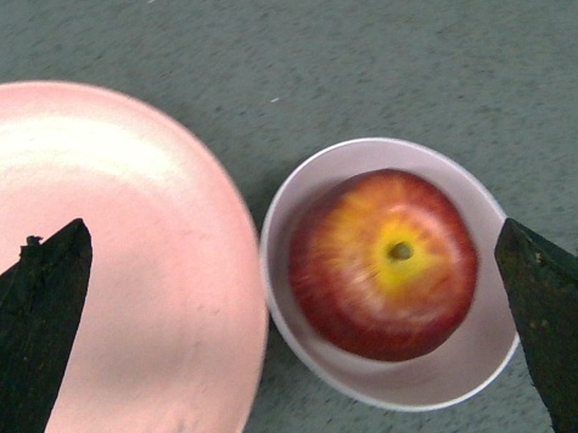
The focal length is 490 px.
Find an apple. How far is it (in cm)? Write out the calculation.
Position in the image: (383, 256)
Opposite edges: (341, 184), (426, 353)
Span in pixels = √((426 - 341)² + (353 - 184)²) = 189 px
Actual span ≈ 7.5 cm
Depth = focal length · actual span / span in pixels = 490 · 7.5 / 189 = 19.4 cm
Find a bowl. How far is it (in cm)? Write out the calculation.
Position in the image: (441, 378)
Opposite edges: (371, 137), (401, 410)
Span in pixels = √((401 - 371)² + (410 - 137)²) = 275 px
Actual span ≈ 12.1 cm
Depth = focal length · actual span / span in pixels = 490 · 12.1 / 275 = 21.6 cm
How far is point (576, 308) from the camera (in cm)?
7.9
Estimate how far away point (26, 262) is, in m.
0.08
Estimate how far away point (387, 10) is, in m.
0.35
